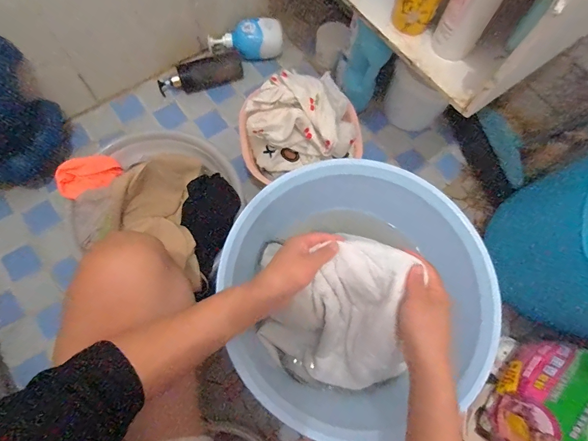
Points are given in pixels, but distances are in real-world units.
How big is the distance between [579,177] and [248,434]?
85.1 cm

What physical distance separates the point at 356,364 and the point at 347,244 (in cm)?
20.4

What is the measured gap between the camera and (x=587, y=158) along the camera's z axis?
2.354ft

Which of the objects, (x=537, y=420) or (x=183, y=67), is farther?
(x=183, y=67)

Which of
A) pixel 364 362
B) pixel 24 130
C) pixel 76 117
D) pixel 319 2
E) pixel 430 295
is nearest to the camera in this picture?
pixel 430 295

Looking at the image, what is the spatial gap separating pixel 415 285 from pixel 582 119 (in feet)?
2.220

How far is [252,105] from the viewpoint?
27.66 inches

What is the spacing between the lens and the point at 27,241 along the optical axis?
80.3cm

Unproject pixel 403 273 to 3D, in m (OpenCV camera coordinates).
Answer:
(0.130, 0.063, 0.406)

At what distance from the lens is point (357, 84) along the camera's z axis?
0.868m

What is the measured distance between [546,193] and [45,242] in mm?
1175

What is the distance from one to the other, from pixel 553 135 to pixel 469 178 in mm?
201

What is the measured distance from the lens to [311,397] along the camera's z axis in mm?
500

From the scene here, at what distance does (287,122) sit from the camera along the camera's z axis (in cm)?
68.5

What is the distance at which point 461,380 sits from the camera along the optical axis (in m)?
0.464

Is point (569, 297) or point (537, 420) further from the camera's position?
point (569, 297)

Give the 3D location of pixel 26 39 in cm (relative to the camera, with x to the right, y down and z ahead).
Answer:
(-53.3, -36.0, 67.3)

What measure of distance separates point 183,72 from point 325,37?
1.294ft

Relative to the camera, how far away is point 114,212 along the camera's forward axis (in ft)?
2.017

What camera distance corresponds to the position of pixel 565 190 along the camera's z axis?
0.736 m

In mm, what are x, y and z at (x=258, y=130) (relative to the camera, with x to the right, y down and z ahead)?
(-75, -186, 705)

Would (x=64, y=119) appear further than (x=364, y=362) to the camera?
Yes

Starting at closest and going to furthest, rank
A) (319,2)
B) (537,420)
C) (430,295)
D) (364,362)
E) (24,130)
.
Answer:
(430,295), (364,362), (537,420), (24,130), (319,2)
